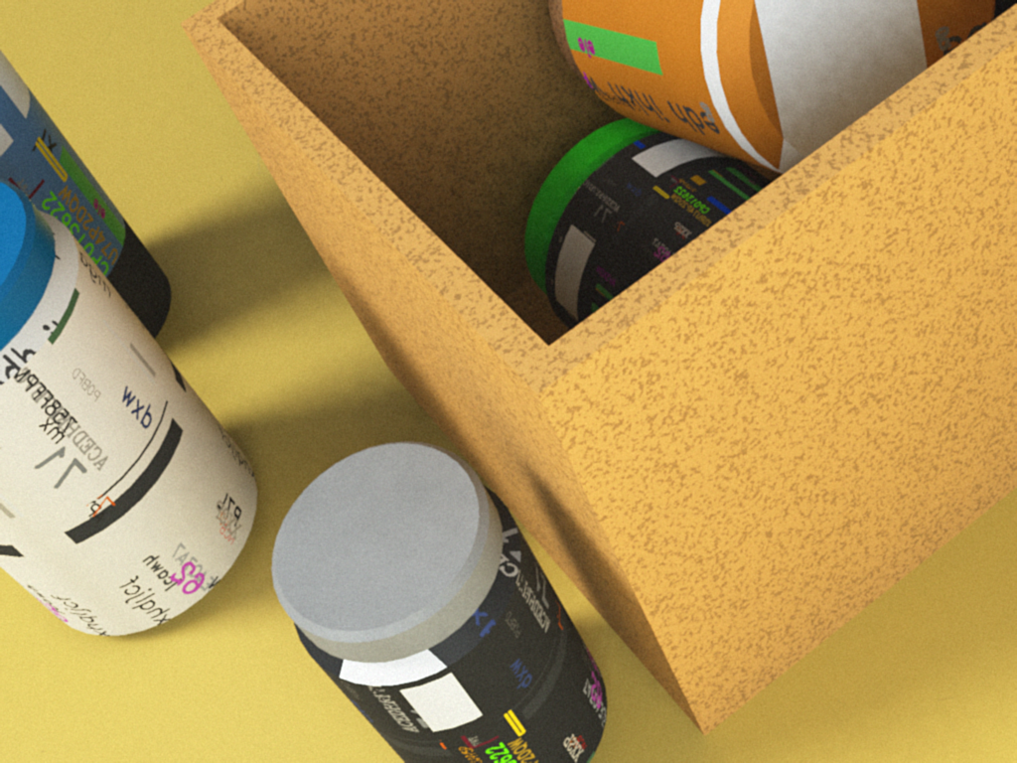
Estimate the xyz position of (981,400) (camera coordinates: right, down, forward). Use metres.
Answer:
(0.132, 0.005, 0.402)

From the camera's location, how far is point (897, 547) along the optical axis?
0.425 m

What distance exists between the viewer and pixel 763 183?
0.455m

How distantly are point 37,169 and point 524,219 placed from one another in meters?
0.183

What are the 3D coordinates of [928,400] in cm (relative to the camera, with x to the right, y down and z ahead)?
(11.2, 0.5, 38.7)

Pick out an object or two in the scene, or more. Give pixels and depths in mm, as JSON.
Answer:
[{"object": "jar", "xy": [436, 613], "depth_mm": 347}]

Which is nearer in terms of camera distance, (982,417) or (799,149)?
(799,149)

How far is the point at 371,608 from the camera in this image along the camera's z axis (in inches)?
13.81

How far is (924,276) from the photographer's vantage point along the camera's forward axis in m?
0.352

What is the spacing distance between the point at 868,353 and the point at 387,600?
0.133 meters

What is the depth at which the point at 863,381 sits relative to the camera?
36.4 centimetres

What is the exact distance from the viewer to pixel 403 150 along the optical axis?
49.1cm

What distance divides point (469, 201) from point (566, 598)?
0.148m

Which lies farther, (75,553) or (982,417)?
(75,553)

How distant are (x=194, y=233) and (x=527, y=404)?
1.190 feet

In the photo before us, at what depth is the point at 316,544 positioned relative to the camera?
1.207ft

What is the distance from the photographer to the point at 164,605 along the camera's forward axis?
50.2cm

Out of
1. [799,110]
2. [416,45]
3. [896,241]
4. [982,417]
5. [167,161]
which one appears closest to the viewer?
[896,241]
